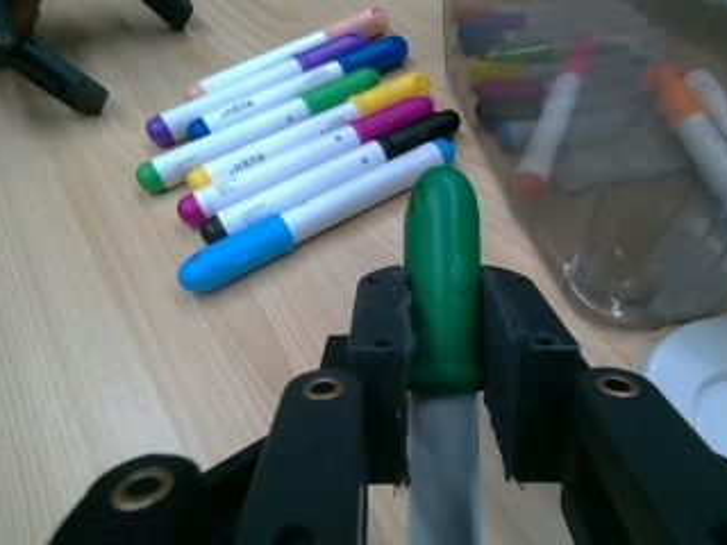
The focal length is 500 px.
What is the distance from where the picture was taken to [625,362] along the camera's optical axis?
0.174 meters

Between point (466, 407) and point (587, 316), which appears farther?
point (587, 316)

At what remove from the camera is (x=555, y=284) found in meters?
0.197

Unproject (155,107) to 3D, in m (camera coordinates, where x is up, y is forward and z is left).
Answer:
(0.094, 0.289, 0.118)

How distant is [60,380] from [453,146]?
200 millimetres

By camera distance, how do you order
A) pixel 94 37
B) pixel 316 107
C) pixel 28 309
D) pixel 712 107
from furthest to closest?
1. pixel 94 37
2. pixel 316 107
3. pixel 28 309
4. pixel 712 107

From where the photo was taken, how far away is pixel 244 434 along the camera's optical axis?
173 mm

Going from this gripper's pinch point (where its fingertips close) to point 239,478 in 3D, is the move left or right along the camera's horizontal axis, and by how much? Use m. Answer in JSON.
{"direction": "left", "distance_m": 0.034}

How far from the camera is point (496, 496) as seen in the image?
0.153m

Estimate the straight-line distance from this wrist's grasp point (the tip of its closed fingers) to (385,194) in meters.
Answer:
0.118

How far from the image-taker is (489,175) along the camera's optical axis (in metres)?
0.238

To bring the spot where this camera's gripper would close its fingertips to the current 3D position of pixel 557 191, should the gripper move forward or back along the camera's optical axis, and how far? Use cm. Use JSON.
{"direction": "forward", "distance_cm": 6.0}

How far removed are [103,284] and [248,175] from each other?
7.7 centimetres

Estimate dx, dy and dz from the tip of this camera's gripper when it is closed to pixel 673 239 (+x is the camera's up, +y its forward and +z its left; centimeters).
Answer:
(1.6, 1.7, -6.7)

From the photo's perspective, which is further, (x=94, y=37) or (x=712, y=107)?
(x=94, y=37)

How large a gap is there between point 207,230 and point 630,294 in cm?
16.6

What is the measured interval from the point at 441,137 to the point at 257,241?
0.105 metres

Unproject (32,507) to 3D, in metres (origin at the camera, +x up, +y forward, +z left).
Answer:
(-0.075, 0.165, 0.105)

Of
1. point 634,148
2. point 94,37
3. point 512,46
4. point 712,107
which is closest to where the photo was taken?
point 712,107

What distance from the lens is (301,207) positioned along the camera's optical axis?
0.212m

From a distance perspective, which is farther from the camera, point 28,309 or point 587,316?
point 28,309

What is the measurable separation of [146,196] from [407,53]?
6.58 inches

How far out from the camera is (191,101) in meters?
0.267

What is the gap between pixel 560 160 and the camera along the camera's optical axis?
163 mm

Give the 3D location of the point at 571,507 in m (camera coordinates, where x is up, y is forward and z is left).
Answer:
(-0.034, 0.069, -0.030)

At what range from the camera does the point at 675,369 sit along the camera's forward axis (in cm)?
15.9

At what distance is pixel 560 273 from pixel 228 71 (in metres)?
0.210
